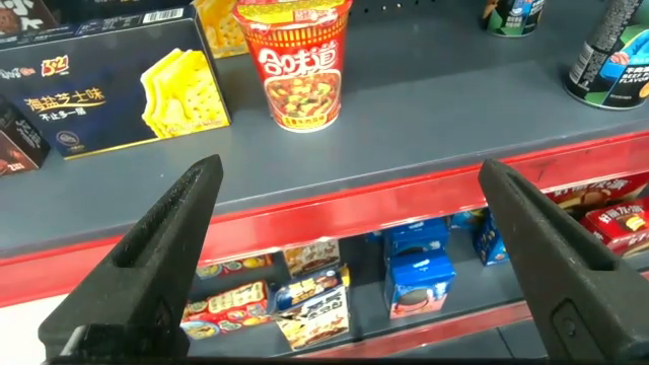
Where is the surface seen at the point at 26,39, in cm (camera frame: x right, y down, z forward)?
(-22.2, -10.9, 24.3)

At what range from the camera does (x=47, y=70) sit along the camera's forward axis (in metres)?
0.248

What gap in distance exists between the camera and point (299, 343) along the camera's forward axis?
23.15 inches

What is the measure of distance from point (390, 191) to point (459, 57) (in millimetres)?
227

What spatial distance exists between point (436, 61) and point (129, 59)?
1.038ft

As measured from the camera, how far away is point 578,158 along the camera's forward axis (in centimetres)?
29.4

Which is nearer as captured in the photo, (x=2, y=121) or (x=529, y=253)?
(x=529, y=253)

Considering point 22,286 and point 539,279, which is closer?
point 539,279

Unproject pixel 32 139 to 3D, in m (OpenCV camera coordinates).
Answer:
(-0.268, -0.044, 0.299)

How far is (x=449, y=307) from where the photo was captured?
24.23 inches

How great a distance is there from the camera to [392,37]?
0.435 m

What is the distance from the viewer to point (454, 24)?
0.450 m

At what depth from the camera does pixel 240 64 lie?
40.7 cm

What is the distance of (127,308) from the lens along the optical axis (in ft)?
0.221

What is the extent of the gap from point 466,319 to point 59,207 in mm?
633

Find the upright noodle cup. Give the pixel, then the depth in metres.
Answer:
[299,66], 0.252 metres

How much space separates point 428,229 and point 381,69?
28.8 centimetres

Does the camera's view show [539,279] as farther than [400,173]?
No
